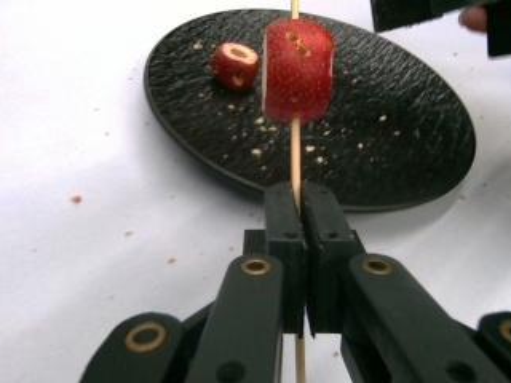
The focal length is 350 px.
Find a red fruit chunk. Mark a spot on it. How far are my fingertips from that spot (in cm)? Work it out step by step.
Where the fingertips would meet: pixel (290, 214), depth ≈ 11.4 cm
Red fruit chunk: pixel (299, 40), depth ≈ 9.5 cm
Ahead = object depth − fingertip depth = 9.5 − 11.4 = -1.9 cm
Right of the fingertips ≈ 0.1 cm
Down from the fingertips ≈ -4.9 cm
Straight-line distance = √(ahead² + right² + down²) = √((-1.9)² + 0.1² + (-4.9)²) = 5.3 cm
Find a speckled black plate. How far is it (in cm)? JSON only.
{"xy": [388, 147], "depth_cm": 20.9}
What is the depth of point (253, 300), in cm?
6.1
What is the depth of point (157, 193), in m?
0.173
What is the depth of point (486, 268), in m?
0.175
